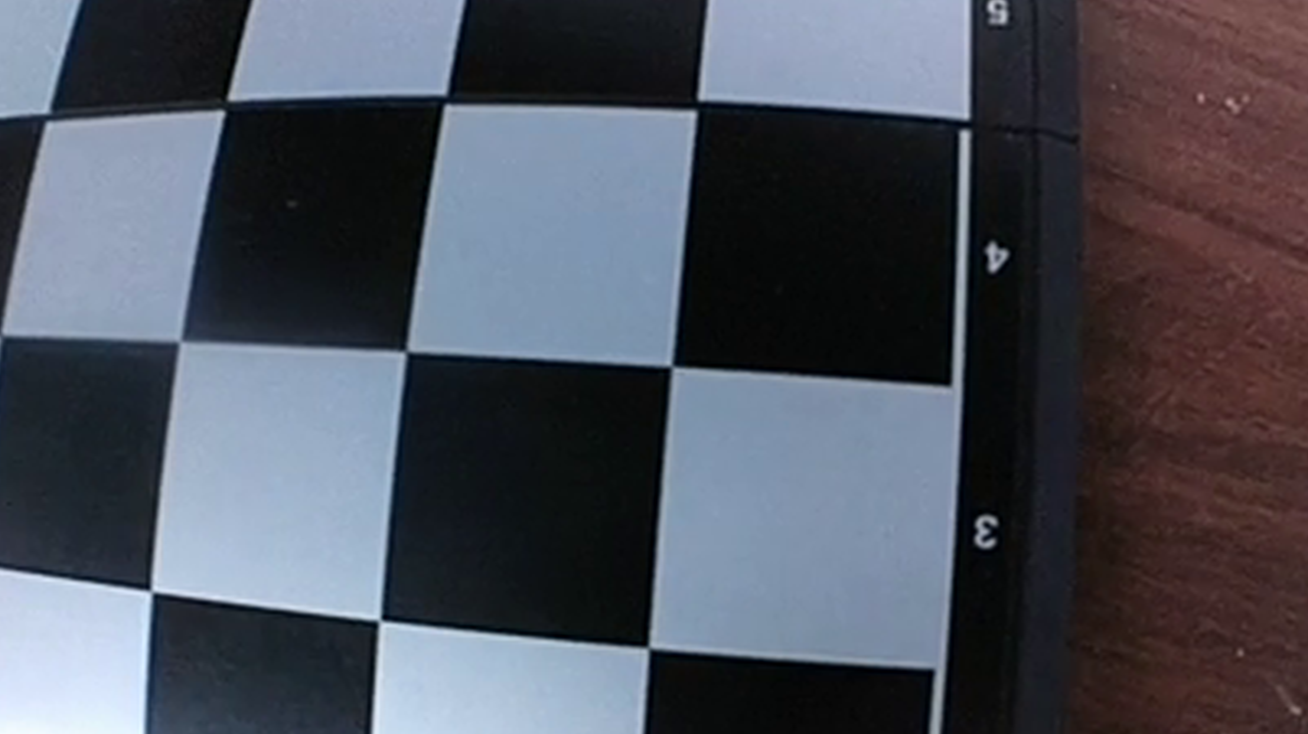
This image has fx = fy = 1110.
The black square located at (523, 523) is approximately 3.1 cm in width.
